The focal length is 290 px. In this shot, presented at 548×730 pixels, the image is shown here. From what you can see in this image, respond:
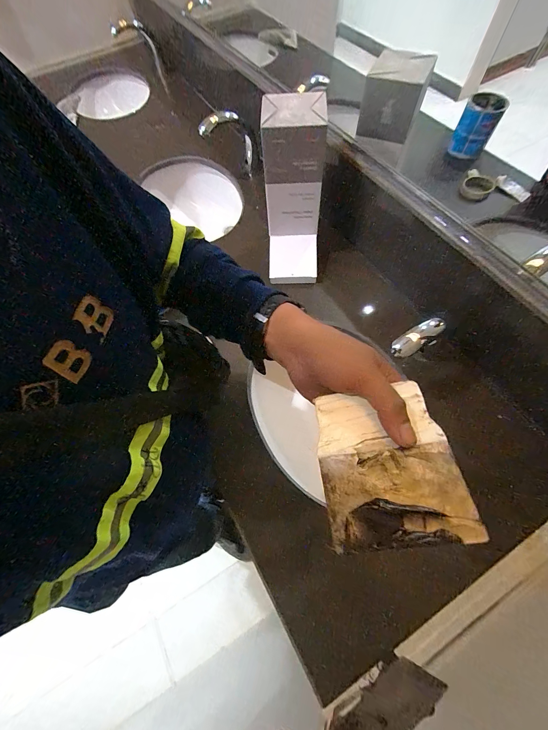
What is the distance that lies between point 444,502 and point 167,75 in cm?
180.4

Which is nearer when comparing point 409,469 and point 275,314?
point 409,469

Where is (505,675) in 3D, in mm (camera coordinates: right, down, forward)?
(298, 401, 371)

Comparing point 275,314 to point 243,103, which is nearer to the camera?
point 275,314

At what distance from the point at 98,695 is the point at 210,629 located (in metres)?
0.419

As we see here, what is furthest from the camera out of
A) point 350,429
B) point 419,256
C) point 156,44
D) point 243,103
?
point 156,44

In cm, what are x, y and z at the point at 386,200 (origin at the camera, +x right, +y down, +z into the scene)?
(24.2, -35.3, 61.8)

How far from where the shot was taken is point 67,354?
0.204 metres

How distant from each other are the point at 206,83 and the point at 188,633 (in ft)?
6.983

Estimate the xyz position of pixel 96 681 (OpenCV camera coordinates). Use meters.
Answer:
(-0.665, 1.184, 1.077)

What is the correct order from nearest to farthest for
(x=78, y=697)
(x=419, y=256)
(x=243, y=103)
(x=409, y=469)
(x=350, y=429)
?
(x=409, y=469)
(x=350, y=429)
(x=419, y=256)
(x=243, y=103)
(x=78, y=697)

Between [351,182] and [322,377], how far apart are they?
0.579 metres

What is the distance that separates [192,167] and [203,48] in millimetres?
348

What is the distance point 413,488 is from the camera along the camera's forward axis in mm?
189

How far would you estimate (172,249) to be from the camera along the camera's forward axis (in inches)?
12.72

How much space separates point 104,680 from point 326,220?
5.768ft

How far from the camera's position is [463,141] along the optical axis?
96.3cm

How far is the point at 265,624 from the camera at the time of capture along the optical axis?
112.5 centimetres

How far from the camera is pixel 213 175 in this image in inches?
40.53

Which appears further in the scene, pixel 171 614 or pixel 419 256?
pixel 171 614

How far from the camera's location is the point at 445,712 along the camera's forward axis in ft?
1.167

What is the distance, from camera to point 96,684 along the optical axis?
107.0 centimetres

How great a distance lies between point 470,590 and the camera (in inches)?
18.92
